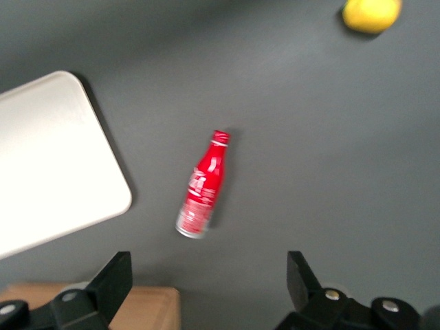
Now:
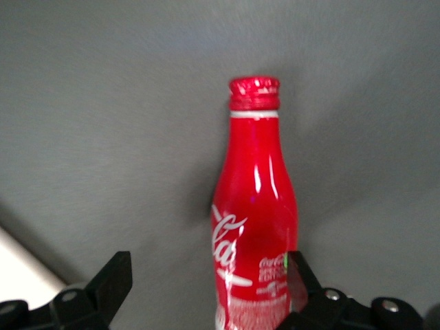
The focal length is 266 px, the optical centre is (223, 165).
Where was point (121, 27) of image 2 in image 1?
[183, 98]
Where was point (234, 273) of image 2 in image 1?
[193, 191]
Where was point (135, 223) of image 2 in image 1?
[162, 167]
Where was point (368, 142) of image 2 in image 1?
[257, 167]
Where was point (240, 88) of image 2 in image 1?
[216, 134]
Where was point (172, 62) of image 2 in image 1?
[196, 115]
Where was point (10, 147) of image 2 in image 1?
[127, 124]
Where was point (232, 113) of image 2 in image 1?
[210, 141]
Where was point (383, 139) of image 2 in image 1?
[262, 168]
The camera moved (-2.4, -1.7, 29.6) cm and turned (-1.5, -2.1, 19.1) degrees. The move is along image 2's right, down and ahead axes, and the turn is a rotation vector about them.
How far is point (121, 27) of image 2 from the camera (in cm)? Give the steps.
Match in image 1: (183, 98)
Lens distortion: small
Corrected for the turn = (183, 98) rotated by (1.5, 2.1, -19.1) degrees = (172, 106)
Disparity in y = 106 - 27 = 79 px
Pixels from centre = 106 - 165 = -59 px
Depth = (focal length · move down - pixels from centre · move ahead) / disparity = (266 · (-1.7) - (-59) · 29.6) / 79 = (-452.2 - (-1746.4)) / 79 = 1294.2 / 79 = 16.4 cm
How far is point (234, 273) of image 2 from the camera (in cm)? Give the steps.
Match in image 1: (193, 191)
Lens distortion: small
Corrected for the turn = (193, 191) rotated by (1.5, 2.1, -19.1) degrees = (212, 191)
Disparity in y = 191 - 273 = -82 px
Pixels from centre = 191 - 165 = 26 px
Depth = (focal length · move down - pixels from centre · move ahead) / disparity = (266 · (-1.7) - 26 · 29.6) / (-82) = (-452.2 - 769.6) / (-82) = -1221.8 / (-82) = 14.9 cm
